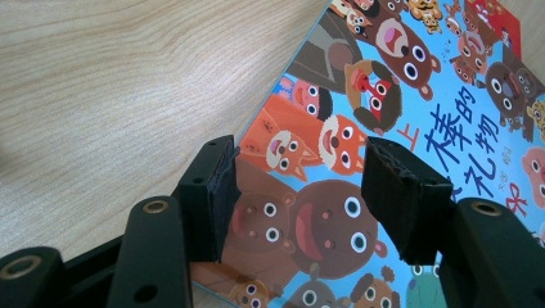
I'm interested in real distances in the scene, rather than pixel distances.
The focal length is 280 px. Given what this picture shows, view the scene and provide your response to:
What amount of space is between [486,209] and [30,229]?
0.14m

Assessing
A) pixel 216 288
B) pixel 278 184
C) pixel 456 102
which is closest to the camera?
pixel 216 288

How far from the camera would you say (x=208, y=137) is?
0.431ft

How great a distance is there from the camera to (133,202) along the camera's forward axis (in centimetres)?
11.2

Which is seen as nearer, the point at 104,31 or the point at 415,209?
the point at 415,209

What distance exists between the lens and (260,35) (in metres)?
0.16

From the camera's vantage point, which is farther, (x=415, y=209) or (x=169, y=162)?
(x=169, y=162)

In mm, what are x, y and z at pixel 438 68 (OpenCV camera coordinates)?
(113, -58, 187)

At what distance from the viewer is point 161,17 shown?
13.6cm

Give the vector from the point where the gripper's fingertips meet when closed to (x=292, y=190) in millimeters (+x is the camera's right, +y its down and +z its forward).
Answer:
(-2, 13, 2)

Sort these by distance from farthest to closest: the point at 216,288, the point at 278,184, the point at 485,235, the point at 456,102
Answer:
the point at 456,102 > the point at 278,184 > the point at 216,288 > the point at 485,235

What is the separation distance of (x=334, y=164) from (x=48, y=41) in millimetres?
132

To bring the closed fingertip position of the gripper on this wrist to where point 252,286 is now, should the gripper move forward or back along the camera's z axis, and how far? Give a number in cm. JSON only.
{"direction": "back", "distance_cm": 1.8}

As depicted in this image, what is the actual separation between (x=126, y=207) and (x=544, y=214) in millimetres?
269

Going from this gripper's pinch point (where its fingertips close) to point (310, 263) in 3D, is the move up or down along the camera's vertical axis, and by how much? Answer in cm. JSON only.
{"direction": "down", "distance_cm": 3.9}

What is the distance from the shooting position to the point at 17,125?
103 millimetres

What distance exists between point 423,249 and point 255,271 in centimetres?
5.3

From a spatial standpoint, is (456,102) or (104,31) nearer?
(104,31)

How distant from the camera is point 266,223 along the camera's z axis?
0.10m

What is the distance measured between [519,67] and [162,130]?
28.4 centimetres

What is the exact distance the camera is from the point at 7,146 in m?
0.10

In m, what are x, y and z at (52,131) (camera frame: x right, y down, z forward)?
(-0.085, -0.009, 0.107)

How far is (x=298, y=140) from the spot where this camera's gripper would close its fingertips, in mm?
16

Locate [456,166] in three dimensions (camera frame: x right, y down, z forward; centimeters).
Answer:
(11.3, 0.8, 17.0)

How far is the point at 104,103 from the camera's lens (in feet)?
0.38

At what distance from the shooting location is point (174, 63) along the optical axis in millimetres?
133

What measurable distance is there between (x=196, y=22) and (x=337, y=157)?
99 mm
